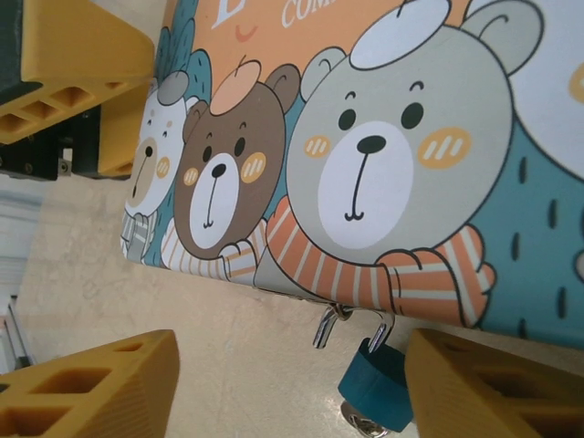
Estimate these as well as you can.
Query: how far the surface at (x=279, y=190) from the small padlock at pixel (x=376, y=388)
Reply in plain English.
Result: About 7.1 cm.
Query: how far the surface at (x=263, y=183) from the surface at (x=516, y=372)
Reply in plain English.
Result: About 6.6 cm.
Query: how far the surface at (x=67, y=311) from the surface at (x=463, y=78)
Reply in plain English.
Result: About 46.9 cm.
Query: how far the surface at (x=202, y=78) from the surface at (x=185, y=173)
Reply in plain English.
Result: About 3.2 cm.
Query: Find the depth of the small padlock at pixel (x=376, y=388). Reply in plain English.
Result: The depth is 10.9 cm.
